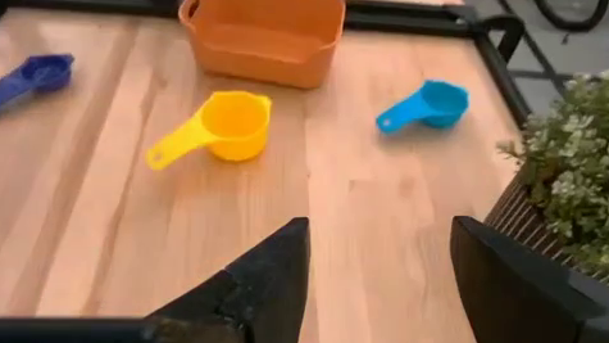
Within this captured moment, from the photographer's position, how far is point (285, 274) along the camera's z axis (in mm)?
77

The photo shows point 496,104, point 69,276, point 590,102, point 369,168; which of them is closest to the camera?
point 590,102

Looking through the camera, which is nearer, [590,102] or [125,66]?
[590,102]

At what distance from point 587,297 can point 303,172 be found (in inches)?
16.33

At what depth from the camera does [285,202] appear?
17.56 inches

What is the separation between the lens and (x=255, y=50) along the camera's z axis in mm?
589

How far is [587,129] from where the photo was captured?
0.874ft

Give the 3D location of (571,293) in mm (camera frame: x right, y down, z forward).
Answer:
(42, 19, 62)

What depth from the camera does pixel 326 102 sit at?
54.8 cm

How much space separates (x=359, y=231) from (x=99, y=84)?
36.7cm

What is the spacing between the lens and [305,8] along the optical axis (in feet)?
1.90

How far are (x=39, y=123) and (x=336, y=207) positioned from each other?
0.34 metres

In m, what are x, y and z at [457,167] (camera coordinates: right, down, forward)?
(0.187, -0.005, 0.495)

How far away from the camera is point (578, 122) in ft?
0.89

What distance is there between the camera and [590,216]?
26.5 centimetres

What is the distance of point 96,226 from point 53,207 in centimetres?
4.9

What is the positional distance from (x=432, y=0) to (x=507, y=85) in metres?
0.23

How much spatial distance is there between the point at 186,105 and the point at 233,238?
0.19m

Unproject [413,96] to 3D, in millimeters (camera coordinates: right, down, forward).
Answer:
(138, -94, 513)

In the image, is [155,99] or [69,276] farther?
[155,99]

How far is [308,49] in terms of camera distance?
1.953 feet

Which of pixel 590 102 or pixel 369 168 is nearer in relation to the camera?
pixel 590 102

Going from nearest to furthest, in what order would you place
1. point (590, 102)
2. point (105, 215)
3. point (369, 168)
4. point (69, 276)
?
point (590, 102) < point (69, 276) < point (105, 215) < point (369, 168)
